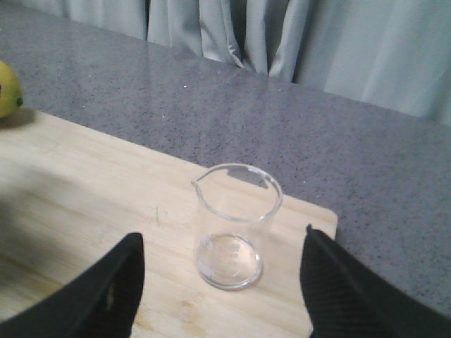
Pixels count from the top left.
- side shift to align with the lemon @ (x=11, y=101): 18.8 cm left
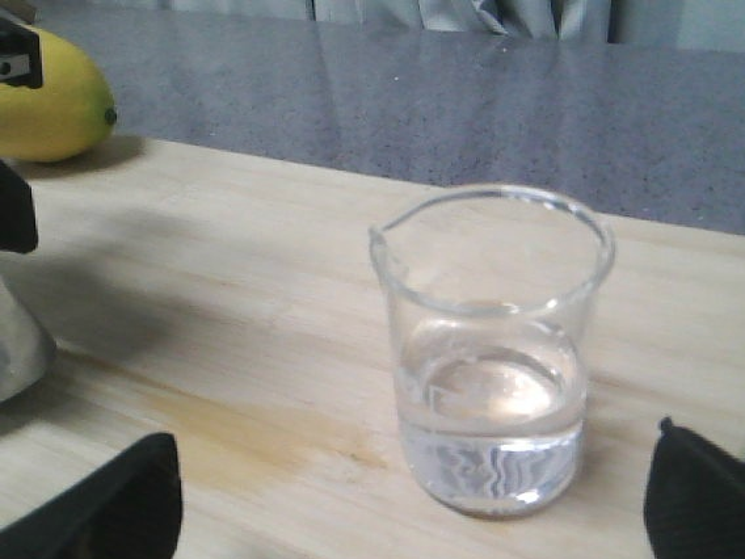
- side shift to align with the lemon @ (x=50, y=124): 17.0 cm left
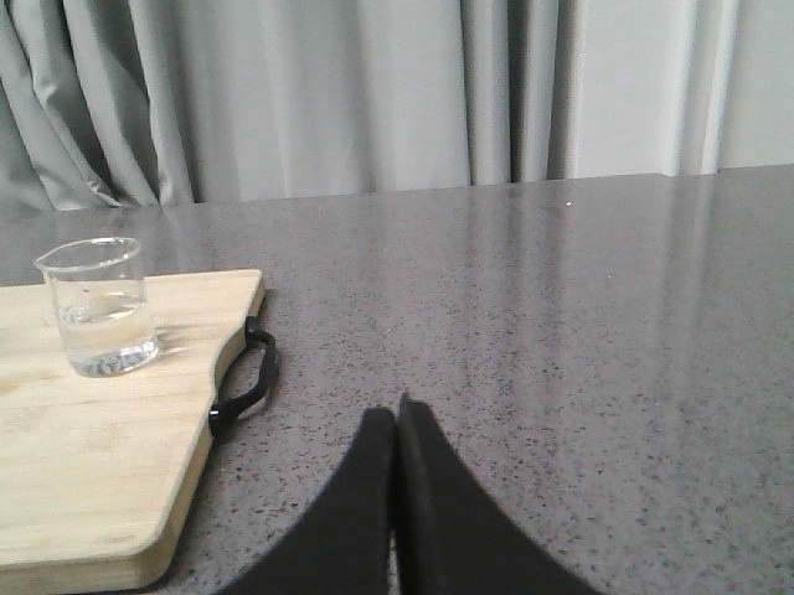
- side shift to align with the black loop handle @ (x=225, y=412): 8.2 cm left
